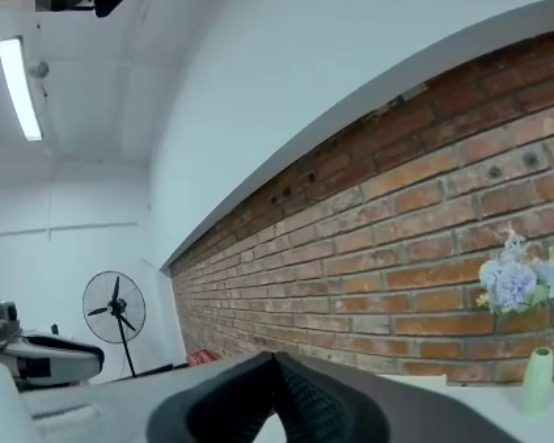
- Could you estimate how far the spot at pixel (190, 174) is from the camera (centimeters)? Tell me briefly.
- In camera coordinates, the spot at pixel (190, 174) has a depth of 114.1 centimeters.
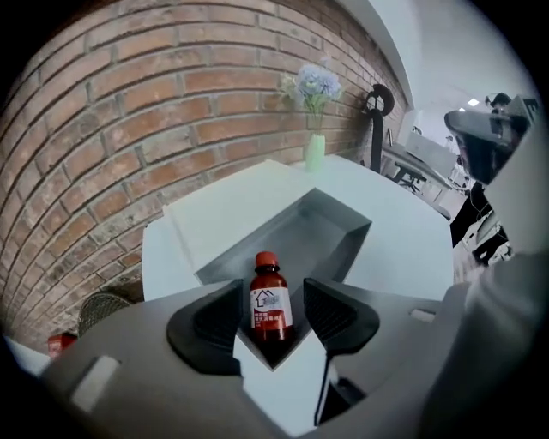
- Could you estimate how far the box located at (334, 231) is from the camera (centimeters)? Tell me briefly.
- In camera coordinates, the box located at (334, 231) has a depth of 23.3 centimeters.
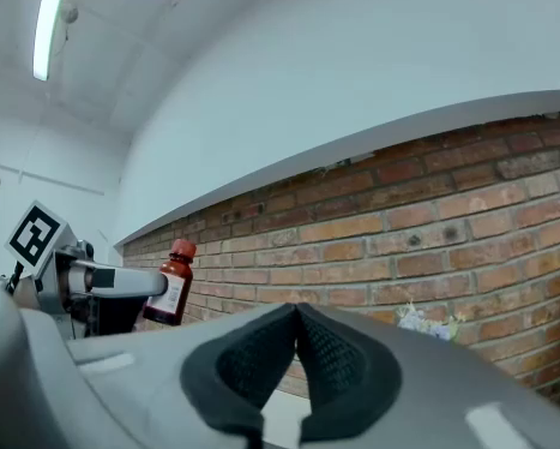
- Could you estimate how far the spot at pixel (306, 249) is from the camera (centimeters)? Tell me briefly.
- In camera coordinates, the spot at pixel (306, 249) has a depth of 51.6 centimeters.
